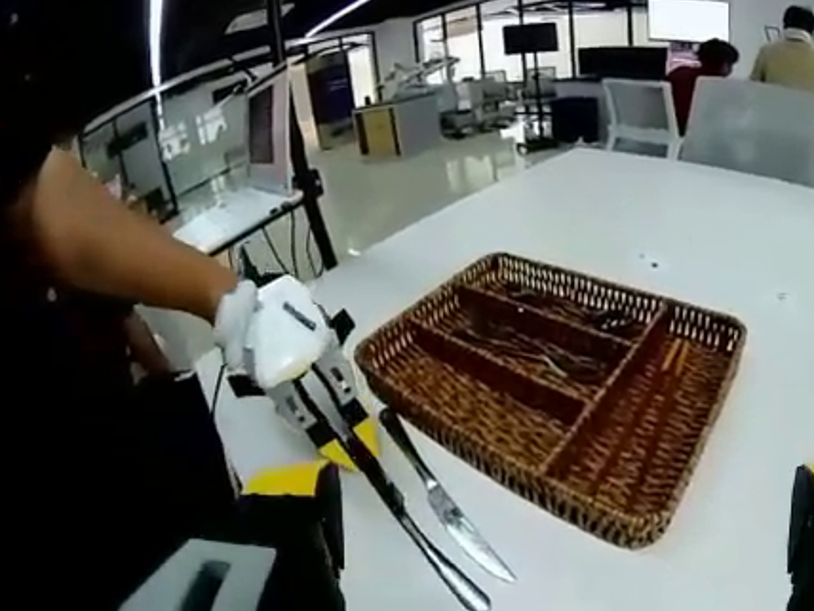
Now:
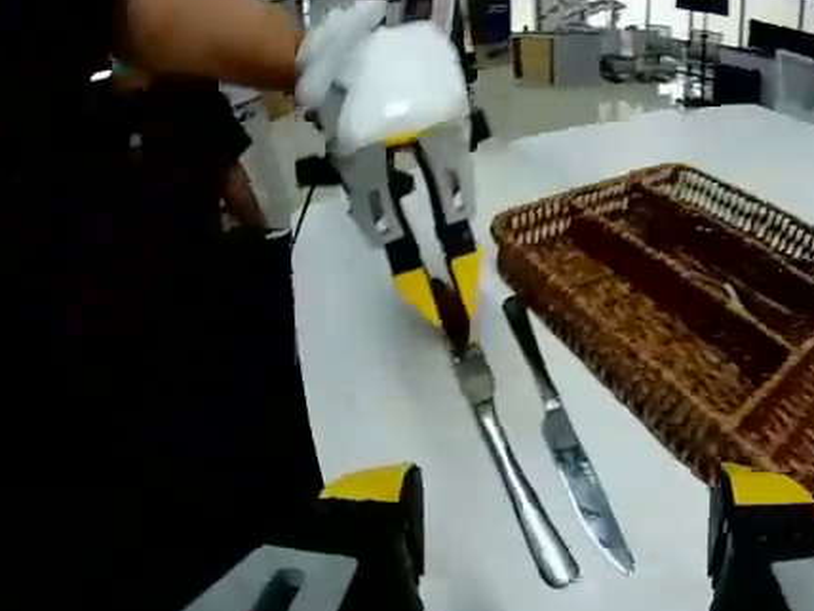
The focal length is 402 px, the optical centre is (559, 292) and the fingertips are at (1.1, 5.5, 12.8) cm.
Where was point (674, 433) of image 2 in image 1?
[515, 483]
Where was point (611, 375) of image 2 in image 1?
[463, 452]
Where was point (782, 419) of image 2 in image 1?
[599, 450]
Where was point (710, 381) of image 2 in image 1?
[538, 438]
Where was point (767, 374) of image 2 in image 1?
[568, 426]
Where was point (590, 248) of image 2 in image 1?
[434, 352]
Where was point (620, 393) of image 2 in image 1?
[474, 463]
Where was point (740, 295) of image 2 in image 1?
[555, 360]
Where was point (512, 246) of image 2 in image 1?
[374, 371]
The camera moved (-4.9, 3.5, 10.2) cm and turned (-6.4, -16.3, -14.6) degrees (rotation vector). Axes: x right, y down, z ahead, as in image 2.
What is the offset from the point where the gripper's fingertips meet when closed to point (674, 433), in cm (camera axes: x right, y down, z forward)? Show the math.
In image 1: (515, 483)
Lens distortion: too large to triangulate
Estimated depth ≈ 21.1 cm
Right of the camera ≈ 6.5 cm
Down from the camera ≈ 7.9 cm
Offset = (right, down, depth) − fingertips = (6.5, 7.9, 21.1) − (1.1, 5.5, 12.8) = (5.4, 2.4, 8.3) cm
Would the fingertips close on that exact spot? no
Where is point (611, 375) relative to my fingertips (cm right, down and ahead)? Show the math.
In image 1: (463, 452)
Lens distortion: too large to triangulate
Estimated depth ≈ 25.0 cm
Right of the camera ≈ 3.3 cm
Down from the camera ≈ 5.3 cm
Offset = (right, down, depth) − fingertips = (3.3, 5.3, 25.0) − (1.1, 5.5, 12.8) = (2.2, -0.2, 12.2) cm
Would the fingertips close on that exact spot? no
